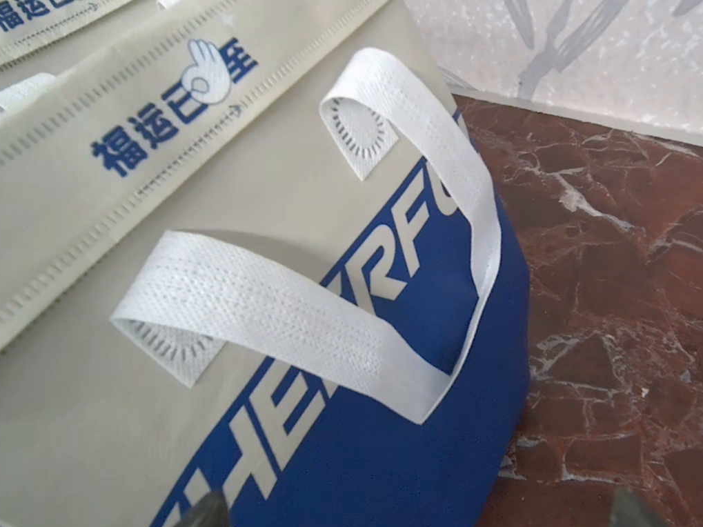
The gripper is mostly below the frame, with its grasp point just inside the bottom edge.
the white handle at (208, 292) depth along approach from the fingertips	4.5 cm
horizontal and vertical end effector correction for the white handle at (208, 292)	left 5.8 cm / up 2.0 cm
